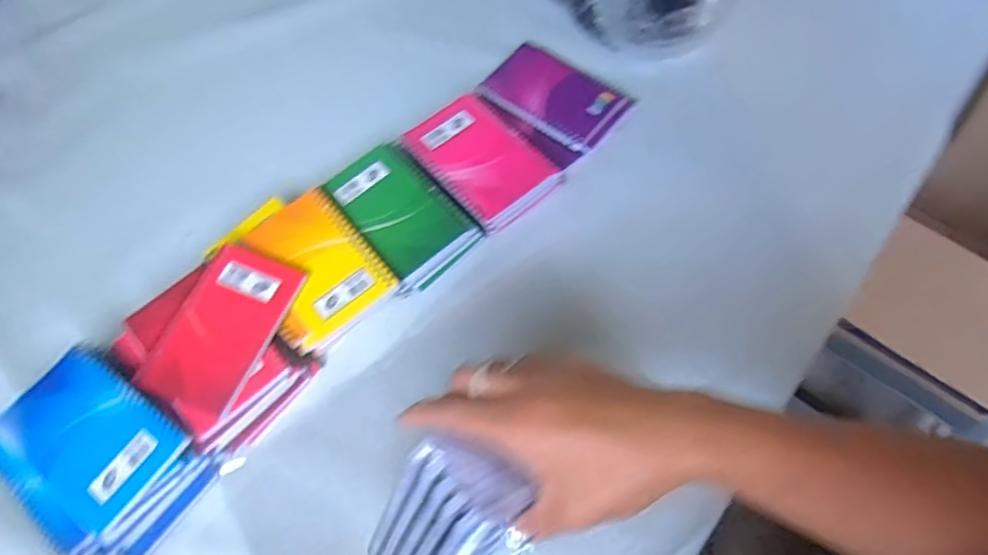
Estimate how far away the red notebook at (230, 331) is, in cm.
48.7
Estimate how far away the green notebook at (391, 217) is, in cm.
55.3
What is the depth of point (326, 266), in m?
0.514
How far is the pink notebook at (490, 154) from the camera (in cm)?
57.0
